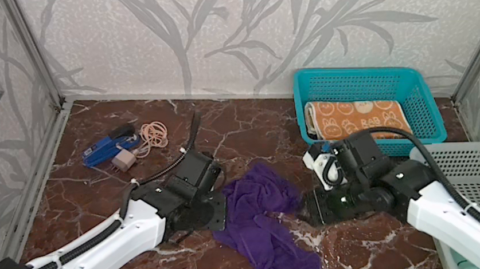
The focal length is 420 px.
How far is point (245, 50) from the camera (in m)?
1.172
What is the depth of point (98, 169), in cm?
109.0
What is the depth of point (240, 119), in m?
1.203
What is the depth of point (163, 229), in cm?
59.2
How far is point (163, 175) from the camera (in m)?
0.682
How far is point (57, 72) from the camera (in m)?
1.214
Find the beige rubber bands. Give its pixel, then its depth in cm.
(153, 134), 114.8 cm
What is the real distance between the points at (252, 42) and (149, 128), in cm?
36.5
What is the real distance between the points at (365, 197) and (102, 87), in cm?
91.0
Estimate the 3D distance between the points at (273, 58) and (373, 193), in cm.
66.6
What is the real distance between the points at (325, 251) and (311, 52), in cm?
54.7
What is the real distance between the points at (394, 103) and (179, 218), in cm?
79.4
